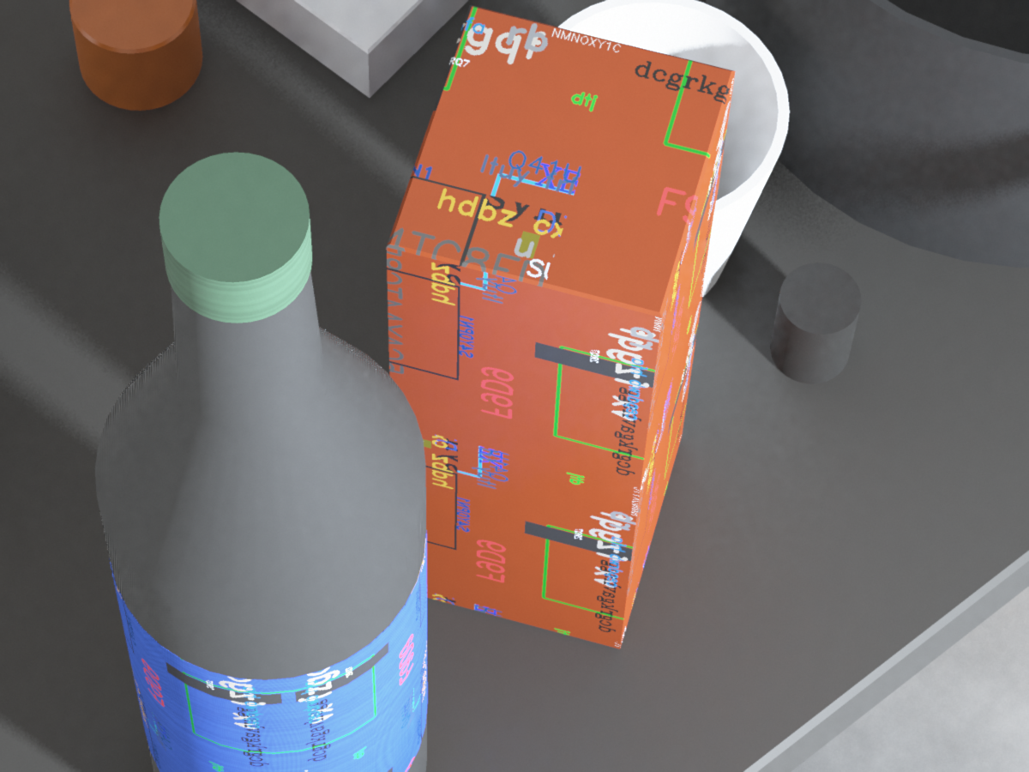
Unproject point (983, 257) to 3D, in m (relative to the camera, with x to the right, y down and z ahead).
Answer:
(0.141, -0.039, 1.017)

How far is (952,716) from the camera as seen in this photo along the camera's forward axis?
1.733 metres

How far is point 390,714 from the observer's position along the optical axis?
2.783 ft

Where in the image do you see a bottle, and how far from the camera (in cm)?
(265, 506), 73.9 cm

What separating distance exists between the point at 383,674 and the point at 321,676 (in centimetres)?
2.9

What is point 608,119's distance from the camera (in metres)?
0.806

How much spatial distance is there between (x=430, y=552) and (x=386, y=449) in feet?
0.595

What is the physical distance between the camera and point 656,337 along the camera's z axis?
792 mm

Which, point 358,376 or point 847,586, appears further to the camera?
point 847,586

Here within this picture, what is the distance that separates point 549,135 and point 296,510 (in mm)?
121

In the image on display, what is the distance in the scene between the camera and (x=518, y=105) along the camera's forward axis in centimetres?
80.8

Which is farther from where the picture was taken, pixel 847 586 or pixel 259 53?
pixel 259 53

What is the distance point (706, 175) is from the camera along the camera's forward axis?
31.79 inches

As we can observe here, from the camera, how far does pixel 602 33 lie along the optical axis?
0.975 meters

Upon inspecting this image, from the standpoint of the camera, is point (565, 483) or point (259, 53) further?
point (259, 53)

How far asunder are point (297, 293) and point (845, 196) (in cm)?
36.4

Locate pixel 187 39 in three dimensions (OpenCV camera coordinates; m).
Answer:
(-0.099, -0.105, 1.019)

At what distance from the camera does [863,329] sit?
1009mm
